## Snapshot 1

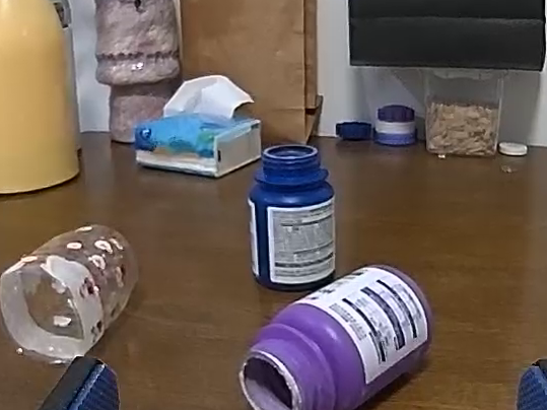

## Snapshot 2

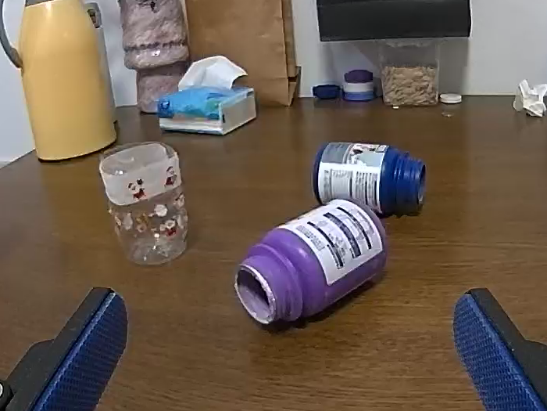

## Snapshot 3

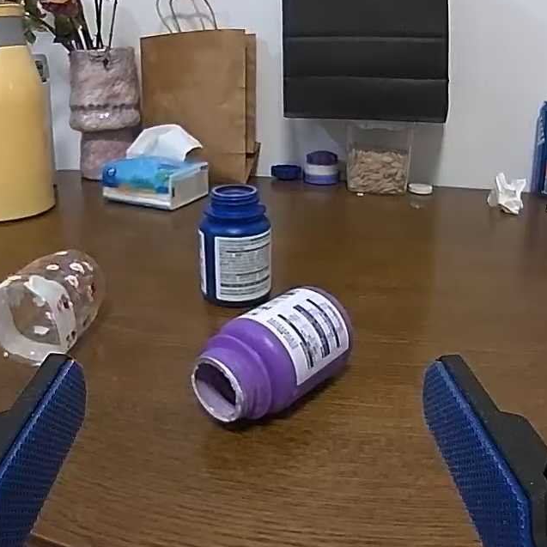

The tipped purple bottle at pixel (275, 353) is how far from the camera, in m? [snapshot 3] 0.294
